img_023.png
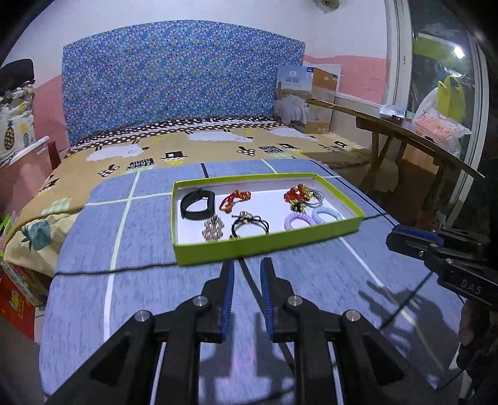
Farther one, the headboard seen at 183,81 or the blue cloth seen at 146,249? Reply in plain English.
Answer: The headboard is the more distant one.
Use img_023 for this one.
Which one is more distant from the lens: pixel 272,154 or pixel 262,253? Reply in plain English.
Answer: Pixel 272,154 is the farther one.
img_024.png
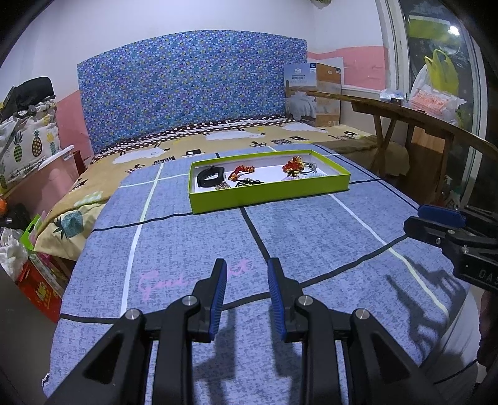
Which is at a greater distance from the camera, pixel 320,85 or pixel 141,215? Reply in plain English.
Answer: Pixel 320,85 is the farther one.
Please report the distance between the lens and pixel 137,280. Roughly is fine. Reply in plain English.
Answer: Around 17 cm.
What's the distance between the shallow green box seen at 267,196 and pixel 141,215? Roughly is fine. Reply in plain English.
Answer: Around 21 cm.
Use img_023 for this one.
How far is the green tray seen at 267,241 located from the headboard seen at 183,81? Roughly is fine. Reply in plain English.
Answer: About 136 cm, straight-line.
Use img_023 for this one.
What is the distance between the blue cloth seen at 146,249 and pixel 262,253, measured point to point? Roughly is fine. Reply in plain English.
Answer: Roughly 15 cm in a straight line.
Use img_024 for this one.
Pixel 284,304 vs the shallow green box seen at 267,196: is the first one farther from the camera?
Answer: No
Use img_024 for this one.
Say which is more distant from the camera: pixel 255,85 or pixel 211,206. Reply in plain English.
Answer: pixel 255,85
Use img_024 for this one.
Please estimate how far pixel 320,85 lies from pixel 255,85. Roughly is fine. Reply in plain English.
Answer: 54 cm
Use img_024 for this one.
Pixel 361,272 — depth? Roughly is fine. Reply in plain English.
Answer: 17 cm, roughly.
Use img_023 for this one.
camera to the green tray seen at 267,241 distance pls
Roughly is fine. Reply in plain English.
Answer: About 22 cm from the camera.
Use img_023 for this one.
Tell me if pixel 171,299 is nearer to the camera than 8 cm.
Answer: No
